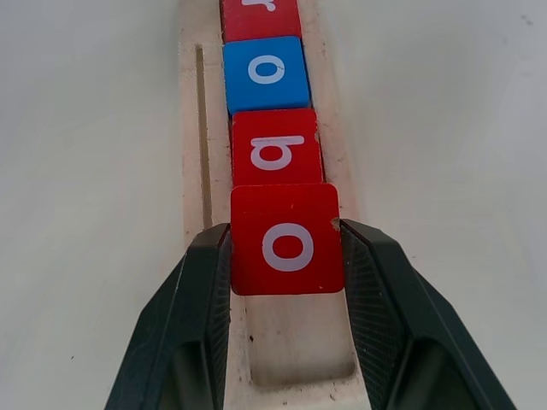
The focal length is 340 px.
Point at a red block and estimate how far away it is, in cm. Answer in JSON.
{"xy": [285, 226], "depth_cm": 9.5}
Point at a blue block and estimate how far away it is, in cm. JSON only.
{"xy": [259, 84], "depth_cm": 11.9}
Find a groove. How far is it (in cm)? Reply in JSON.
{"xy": [200, 66], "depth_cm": 13.2}
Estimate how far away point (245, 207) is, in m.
0.10
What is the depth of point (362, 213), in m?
0.12
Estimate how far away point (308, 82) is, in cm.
12.8
